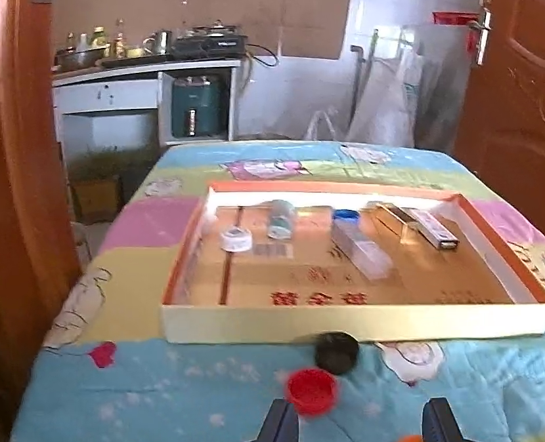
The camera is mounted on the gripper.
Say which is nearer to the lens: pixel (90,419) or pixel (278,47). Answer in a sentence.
Pixel (90,419) sits closer.

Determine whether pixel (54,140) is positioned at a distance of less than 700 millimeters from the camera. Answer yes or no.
yes

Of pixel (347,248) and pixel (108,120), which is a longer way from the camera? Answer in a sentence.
Pixel (108,120) is deeper.

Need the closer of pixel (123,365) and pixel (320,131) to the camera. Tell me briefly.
Pixel (123,365), I think.

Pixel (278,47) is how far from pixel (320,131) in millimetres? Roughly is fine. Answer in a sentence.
My estimate is 882 millimeters.

